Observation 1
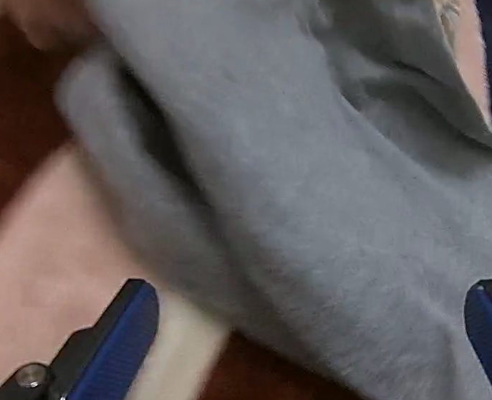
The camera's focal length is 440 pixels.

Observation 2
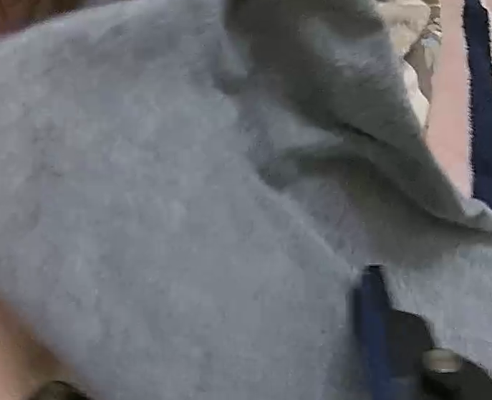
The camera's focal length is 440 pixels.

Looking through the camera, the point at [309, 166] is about 14 cm away.
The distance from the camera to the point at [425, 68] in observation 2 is 21 cm.
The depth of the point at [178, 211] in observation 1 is 12 cm.
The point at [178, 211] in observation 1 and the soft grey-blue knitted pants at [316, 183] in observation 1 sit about 4 cm from each other.
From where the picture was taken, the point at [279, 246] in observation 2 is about 12 cm away.
